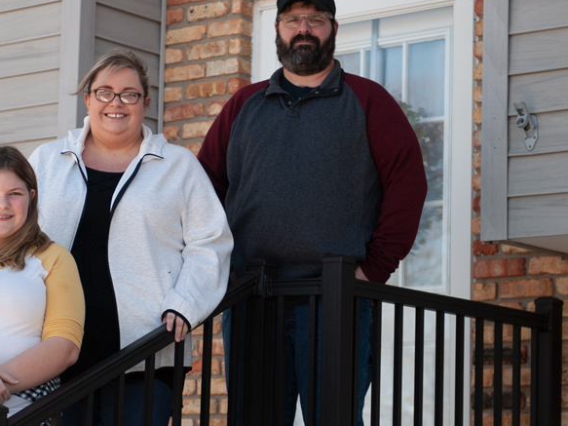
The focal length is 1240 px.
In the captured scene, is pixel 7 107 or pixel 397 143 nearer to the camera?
pixel 397 143

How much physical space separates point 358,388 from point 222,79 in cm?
217

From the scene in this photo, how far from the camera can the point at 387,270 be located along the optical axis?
321 centimetres

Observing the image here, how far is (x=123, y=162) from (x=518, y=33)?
4.86ft

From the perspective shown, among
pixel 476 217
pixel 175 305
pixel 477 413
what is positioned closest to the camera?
pixel 175 305

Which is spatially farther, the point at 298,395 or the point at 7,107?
the point at 7,107

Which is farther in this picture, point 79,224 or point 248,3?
point 248,3

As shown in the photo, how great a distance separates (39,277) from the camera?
2.73m

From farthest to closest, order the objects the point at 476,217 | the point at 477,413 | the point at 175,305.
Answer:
the point at 476,217 > the point at 477,413 > the point at 175,305

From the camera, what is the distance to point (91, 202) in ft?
9.68

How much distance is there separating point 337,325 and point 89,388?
656mm

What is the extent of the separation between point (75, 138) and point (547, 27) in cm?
158

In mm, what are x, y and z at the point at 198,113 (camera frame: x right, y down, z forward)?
(-349, -405, 5046)

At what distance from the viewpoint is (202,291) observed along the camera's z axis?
288cm

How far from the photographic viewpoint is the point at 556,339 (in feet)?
13.5

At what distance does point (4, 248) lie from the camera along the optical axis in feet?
9.10

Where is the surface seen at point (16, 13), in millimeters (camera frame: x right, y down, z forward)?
(-1060, -793, 4848)

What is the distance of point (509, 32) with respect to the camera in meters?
3.91

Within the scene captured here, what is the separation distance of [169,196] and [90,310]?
330mm

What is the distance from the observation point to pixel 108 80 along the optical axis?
2965mm

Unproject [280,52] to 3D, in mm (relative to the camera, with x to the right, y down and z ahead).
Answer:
(-11, -428, 3317)

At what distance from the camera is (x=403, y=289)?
3165 mm

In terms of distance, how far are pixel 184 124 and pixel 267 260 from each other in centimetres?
196
